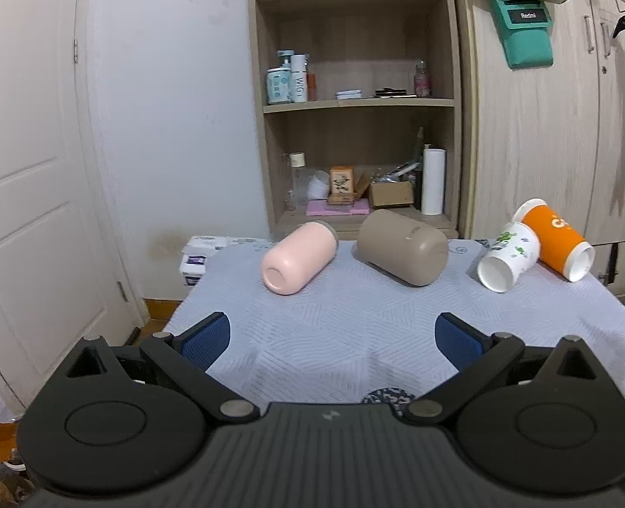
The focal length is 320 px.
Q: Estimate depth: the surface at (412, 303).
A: 35.8 cm.
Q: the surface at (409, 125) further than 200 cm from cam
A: No.
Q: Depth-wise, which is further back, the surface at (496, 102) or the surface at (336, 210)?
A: The surface at (336, 210).
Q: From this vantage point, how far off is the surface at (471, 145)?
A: 64.6 cm.
